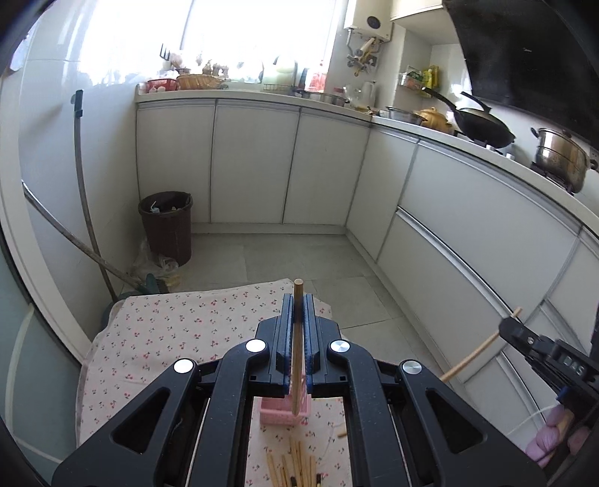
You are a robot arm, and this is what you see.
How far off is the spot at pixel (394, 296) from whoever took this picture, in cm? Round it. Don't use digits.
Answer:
one hundred four centimetres
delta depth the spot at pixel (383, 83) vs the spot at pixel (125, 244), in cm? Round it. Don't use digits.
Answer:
forty-seven centimetres
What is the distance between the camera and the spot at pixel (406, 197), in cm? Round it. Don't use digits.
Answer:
ninety-one centimetres
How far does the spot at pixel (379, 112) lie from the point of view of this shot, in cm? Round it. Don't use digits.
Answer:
one hundred twenty-three centimetres
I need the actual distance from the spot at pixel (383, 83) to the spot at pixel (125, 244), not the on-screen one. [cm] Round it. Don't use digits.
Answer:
one hundred eighty-seven centimetres
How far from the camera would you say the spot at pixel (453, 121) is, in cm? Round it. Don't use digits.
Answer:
one hundred four centimetres
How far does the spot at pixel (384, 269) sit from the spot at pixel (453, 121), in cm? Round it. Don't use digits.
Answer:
one hundred three centimetres
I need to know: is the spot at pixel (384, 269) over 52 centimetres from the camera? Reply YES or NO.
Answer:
YES
